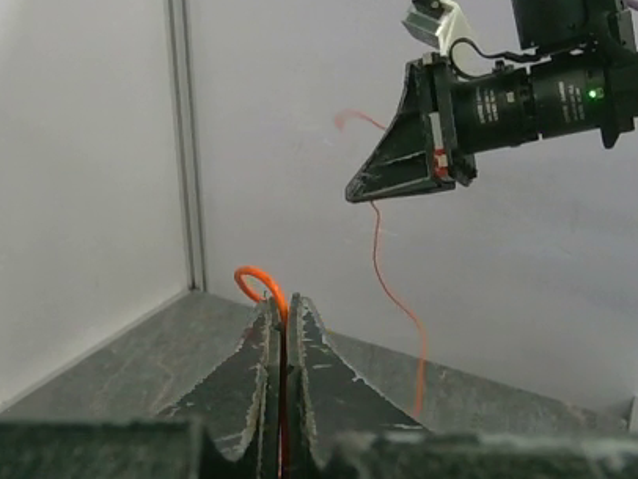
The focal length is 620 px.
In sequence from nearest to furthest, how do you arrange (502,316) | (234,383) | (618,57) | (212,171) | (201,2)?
(234,383) → (618,57) → (502,316) → (201,2) → (212,171)

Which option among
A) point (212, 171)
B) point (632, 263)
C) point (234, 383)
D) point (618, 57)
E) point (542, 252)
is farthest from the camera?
point (212, 171)

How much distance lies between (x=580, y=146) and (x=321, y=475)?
30.71 inches

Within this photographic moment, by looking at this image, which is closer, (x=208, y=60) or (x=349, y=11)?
(x=349, y=11)

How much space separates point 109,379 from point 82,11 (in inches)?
19.91

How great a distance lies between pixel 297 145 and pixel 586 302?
0.46m

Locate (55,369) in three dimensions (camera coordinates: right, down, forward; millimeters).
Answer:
(-378, 187, 868)

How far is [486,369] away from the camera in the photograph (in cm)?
91.2

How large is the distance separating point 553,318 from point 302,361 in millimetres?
805

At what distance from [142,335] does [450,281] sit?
1.556 feet

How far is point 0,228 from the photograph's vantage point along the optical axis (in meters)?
0.77

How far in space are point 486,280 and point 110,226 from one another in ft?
1.84

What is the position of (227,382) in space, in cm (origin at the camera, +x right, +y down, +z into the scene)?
(-1.4, 2.2, 9.3)

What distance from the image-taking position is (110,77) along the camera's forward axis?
34.68 inches

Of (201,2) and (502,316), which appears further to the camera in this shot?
(201,2)

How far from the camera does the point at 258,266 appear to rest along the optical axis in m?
1.06

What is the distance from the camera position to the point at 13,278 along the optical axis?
2.619ft

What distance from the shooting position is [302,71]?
2.929 ft

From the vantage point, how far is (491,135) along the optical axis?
462 mm

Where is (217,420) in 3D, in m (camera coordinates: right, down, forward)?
(-0.013, 0.022, 0.076)

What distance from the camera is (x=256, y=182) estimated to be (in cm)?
100.2

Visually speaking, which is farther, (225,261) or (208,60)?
(225,261)

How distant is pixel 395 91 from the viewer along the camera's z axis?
0.84 m
